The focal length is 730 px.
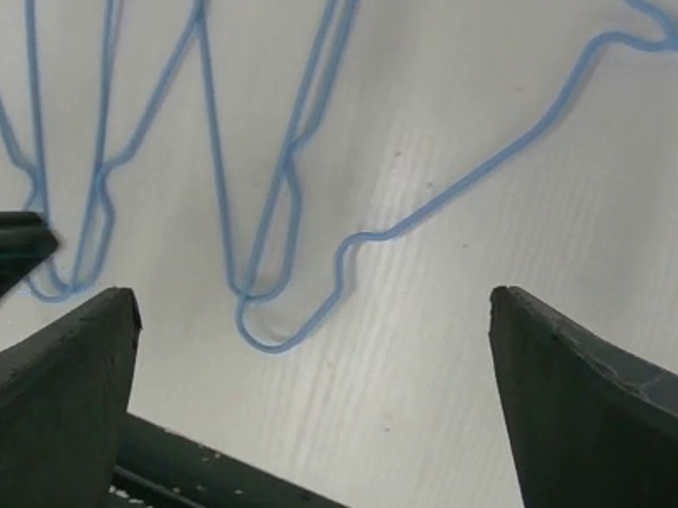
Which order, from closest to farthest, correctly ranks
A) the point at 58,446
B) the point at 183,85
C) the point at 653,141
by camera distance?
the point at 58,446 < the point at 653,141 < the point at 183,85

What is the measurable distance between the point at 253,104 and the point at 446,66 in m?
0.099

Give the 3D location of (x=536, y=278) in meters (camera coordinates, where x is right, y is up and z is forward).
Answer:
(0.086, -0.010, 0.322)

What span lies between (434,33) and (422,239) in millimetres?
94

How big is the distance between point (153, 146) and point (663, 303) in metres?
0.259

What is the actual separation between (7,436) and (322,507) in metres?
0.301

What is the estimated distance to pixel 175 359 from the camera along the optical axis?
392mm

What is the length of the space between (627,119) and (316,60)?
143mm

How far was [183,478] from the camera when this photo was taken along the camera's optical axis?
395 mm

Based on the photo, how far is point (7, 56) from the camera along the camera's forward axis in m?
0.421

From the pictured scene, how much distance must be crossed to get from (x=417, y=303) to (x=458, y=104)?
0.306ft

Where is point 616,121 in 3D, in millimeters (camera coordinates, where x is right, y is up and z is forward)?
(115, 56, 306)

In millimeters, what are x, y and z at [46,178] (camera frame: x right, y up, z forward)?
(-169, 44, 416)

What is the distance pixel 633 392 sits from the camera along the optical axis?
9.2cm

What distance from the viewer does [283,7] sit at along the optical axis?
35.6 cm

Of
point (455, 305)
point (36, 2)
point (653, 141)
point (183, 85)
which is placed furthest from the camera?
point (36, 2)

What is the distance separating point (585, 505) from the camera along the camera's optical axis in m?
0.100

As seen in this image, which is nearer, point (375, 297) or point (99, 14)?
point (375, 297)

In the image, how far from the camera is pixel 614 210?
30.9cm

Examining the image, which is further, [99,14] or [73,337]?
[99,14]

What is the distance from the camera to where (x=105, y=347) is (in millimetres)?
126

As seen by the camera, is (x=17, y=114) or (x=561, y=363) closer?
(x=561, y=363)

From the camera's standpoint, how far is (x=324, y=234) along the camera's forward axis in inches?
14.04
